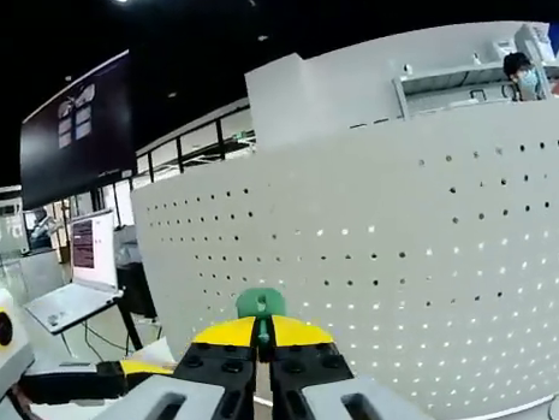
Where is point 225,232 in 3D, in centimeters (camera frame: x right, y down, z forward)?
(-6.5, 2.8, 30.2)

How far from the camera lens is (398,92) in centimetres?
175.1

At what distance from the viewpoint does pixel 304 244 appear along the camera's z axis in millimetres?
254

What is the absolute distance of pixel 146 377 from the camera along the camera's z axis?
0.496 feet

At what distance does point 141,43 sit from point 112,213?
2477 millimetres

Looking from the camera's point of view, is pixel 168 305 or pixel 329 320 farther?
pixel 168 305

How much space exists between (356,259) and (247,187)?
0.138 m

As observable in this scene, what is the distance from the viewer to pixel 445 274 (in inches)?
7.48

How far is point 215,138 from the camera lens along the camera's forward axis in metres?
3.929

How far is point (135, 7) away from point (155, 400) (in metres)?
2.679

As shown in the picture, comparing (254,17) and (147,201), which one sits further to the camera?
(254,17)

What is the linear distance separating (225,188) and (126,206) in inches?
197.65

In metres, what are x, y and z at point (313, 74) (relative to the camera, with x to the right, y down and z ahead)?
(0.408, -1.531, 2.579)

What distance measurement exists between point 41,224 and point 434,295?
491.1 centimetres

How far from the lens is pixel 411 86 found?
183.6cm

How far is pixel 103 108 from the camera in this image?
0.507m

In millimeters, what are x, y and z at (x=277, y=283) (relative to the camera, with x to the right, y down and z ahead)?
(-2, 82, 277)

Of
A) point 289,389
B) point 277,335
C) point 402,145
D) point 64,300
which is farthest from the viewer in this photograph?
point 64,300

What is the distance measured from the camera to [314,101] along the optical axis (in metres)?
2.602

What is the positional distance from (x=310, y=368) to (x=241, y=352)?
0.024 meters

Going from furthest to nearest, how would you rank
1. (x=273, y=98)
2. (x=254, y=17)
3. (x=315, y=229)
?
1. (x=273, y=98)
2. (x=254, y=17)
3. (x=315, y=229)

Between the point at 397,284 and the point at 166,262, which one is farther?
the point at 166,262

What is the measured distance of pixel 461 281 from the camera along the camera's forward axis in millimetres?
183
